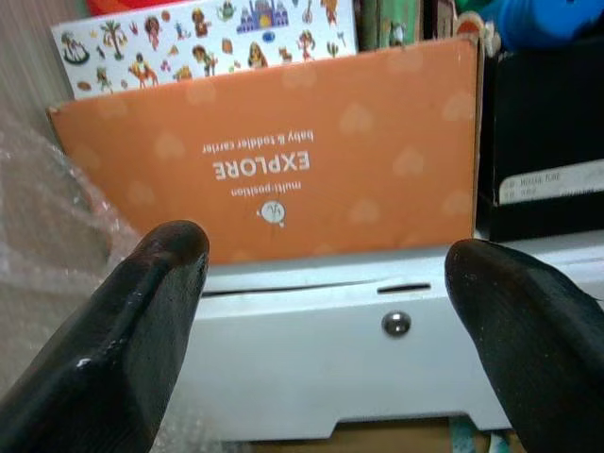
Give the depth of the orange cardboard box at (273, 165) relative to the camera. [millimeters] Number only.
255
Give the depth of the spot at (456, 281) relative to the camera. [millimeters] Number only.
97
Give the depth of the spot at (152, 439) relative to the camera. [millimeters] Number only.
71
Give the depth of the spot at (552, 16) relative to the camera. [millimeters] Number only.
189
Give the depth of the spot at (90, 52) relative to the camera. [millimeters] Number only.
257
Give the depth of the spot at (78, 50) relative to the camera. [millimeters] Number only.
257
Can you tell how far the spot at (411, 366) is from the camera (millimeters)? Number only.
299
the depth at the spot at (268, 25) (millimeters)? Number only.
242
